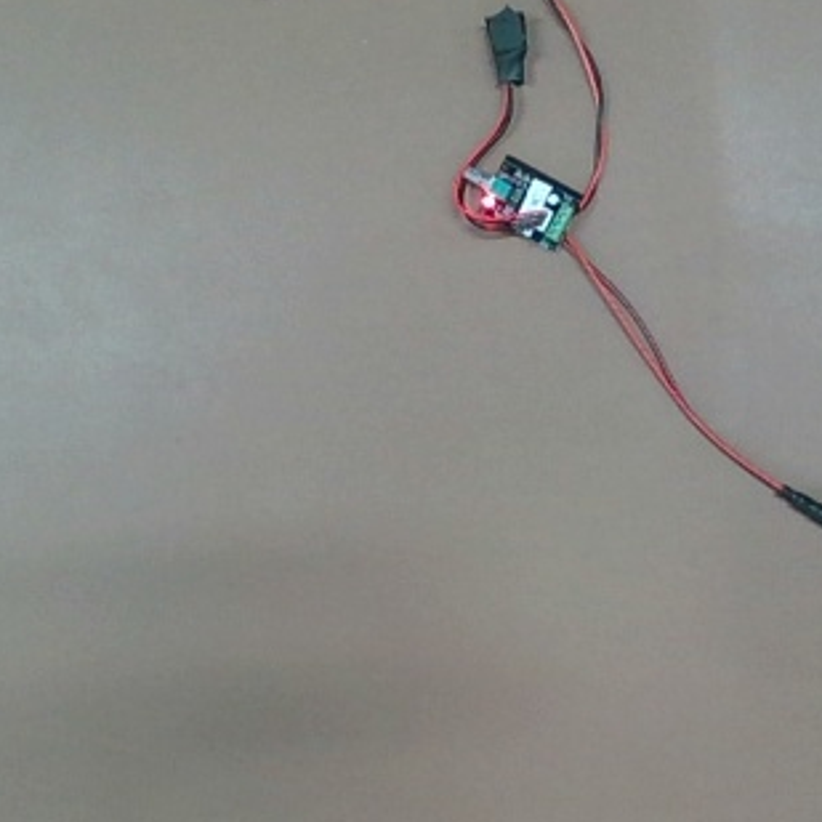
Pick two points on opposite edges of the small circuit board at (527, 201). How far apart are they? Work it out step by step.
Real size ≈ 5.0 cm
Edge pixels: (487, 180), (566, 223)
Size in the image = √((566 − 487)² + (223 − 180)²) = 90 px
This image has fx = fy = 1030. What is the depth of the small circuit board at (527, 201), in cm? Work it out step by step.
Depth = focal length × real size ÷ size in the image = 1030 × 5.0 ÷ 90 = 57.2 cm
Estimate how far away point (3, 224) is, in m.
0.60
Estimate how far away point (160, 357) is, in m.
0.61
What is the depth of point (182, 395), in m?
0.61
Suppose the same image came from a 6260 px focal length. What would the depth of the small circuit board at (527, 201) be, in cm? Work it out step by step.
Depth = focal length × real size ÷ size in the image = 6260 × 5.0 ÷ 90 = 347.8 cm
